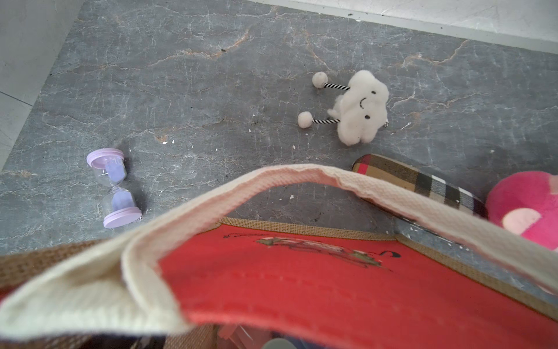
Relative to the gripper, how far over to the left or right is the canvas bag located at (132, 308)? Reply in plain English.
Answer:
Lining my fingers up with the canvas bag takes a sideways move of 39 mm to the left.
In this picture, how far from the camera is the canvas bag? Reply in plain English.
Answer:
From where the picture was taken, the canvas bag is about 54 mm away.
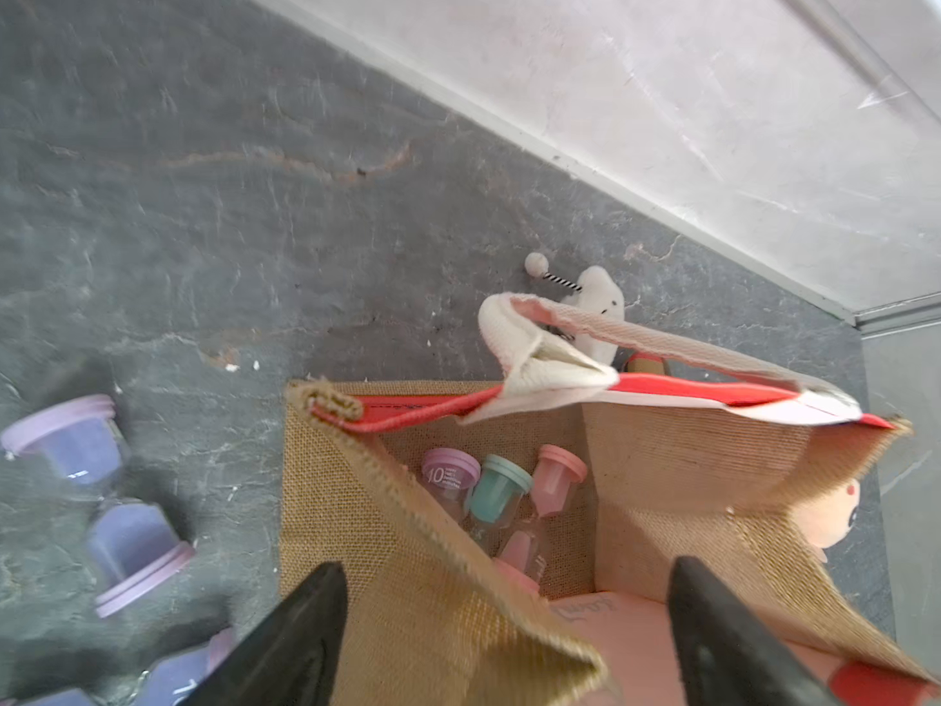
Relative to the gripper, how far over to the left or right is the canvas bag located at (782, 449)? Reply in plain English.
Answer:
Lining my fingers up with the canvas bag takes a sideways move of 129 mm to the right.
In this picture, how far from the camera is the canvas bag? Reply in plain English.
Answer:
From where the picture was taken, the canvas bag is about 204 mm away.
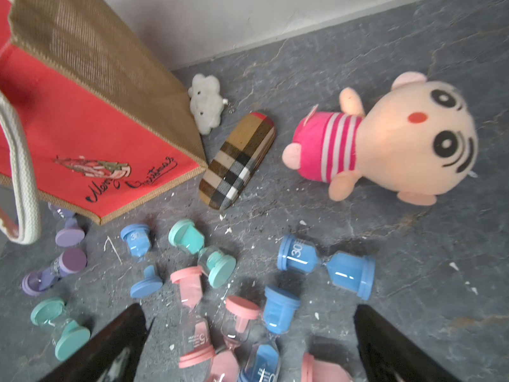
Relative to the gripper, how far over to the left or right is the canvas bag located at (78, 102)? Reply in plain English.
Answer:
Lining my fingers up with the canvas bag takes a sideways move of 181 mm to the left.
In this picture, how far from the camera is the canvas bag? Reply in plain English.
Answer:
From where the picture was taken, the canvas bag is about 217 mm away.
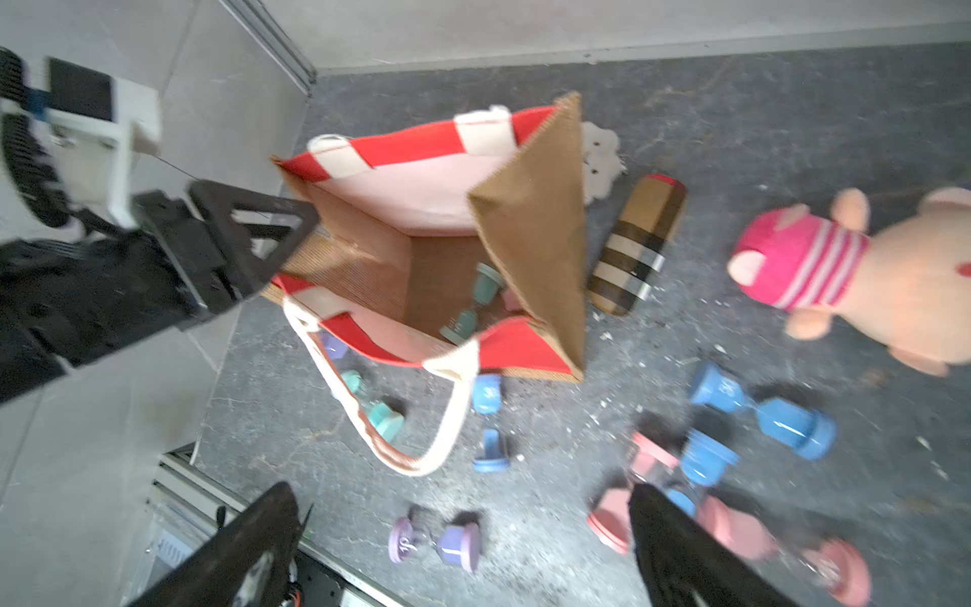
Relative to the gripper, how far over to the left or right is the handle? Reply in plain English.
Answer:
Lining my fingers up with the handle takes a sideways move of 10 mm to the left.
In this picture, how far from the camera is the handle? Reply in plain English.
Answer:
From where the picture was taken, the handle is about 198 mm away.
